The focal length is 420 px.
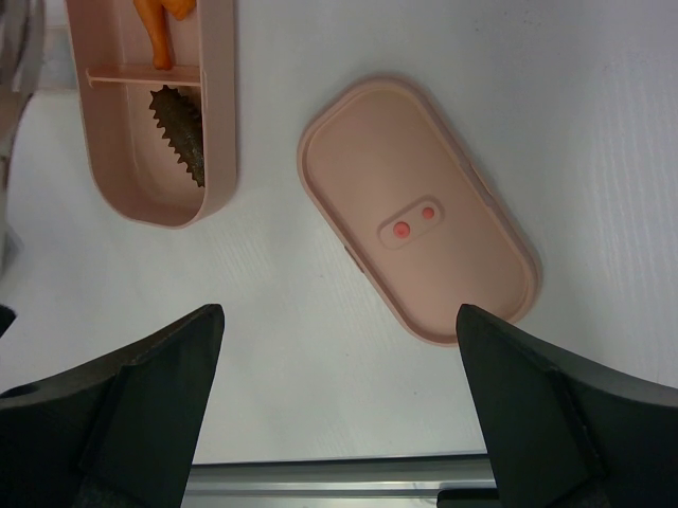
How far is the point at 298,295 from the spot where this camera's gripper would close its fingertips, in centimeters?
18.4

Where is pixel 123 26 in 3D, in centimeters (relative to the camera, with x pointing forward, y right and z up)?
(29.1, -15.6, 16.5)

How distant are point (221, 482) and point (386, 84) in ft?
1.402

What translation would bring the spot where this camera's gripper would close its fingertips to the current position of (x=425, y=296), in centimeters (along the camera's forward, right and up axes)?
(14.1, 5.9, -0.7)

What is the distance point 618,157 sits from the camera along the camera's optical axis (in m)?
0.228

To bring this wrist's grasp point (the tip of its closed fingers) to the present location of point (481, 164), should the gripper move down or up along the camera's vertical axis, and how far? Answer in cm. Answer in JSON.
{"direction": "up", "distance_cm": 7.7}

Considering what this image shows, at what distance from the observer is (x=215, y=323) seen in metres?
0.142

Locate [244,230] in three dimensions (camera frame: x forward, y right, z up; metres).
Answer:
(0.324, -0.077, 0.022)

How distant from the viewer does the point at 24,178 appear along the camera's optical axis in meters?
0.384

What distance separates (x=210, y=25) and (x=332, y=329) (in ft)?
0.734

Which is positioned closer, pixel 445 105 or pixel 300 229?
pixel 445 105

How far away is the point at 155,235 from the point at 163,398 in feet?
0.937

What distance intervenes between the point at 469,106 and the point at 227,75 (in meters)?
0.153

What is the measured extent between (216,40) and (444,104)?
143 mm

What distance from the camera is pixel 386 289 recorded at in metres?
0.297

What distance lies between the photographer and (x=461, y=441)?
328mm

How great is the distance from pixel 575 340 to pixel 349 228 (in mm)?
168

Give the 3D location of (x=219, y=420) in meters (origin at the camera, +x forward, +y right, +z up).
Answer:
(0.411, -0.123, -0.162)

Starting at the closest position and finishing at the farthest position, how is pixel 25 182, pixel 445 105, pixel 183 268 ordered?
pixel 445 105, pixel 183 268, pixel 25 182

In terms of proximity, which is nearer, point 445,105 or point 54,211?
point 445,105

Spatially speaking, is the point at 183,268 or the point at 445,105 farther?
the point at 183,268

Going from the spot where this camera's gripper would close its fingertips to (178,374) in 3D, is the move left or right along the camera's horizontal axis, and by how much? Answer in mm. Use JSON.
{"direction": "left", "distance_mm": 42}

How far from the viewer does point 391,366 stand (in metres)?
0.324

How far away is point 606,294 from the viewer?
254mm

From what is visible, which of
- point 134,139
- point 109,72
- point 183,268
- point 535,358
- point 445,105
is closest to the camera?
point 535,358

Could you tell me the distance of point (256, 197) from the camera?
31.1cm

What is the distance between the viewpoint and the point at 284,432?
38.7cm
